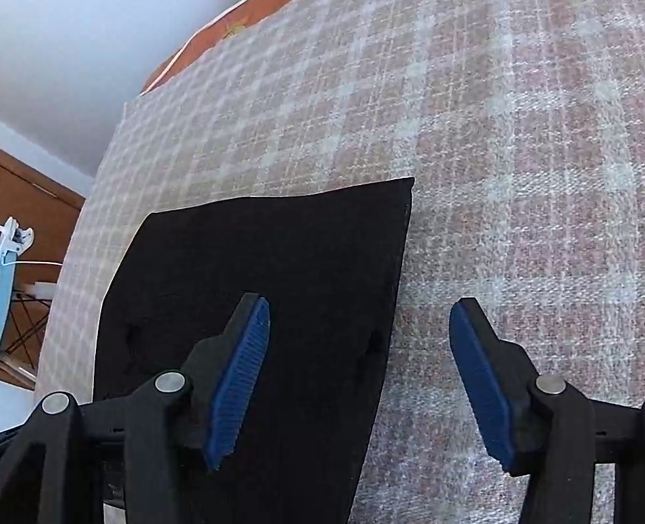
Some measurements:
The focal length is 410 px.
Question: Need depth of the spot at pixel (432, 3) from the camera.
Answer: about 20.1 centimeters

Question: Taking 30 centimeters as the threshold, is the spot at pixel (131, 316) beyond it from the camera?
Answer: nope

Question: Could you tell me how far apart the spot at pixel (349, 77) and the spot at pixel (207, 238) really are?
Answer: about 12.7 centimeters

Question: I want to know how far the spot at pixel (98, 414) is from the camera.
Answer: about 7.7 centimeters

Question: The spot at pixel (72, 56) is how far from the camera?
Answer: about 73.7 centimeters

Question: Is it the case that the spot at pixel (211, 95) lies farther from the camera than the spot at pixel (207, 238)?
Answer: yep

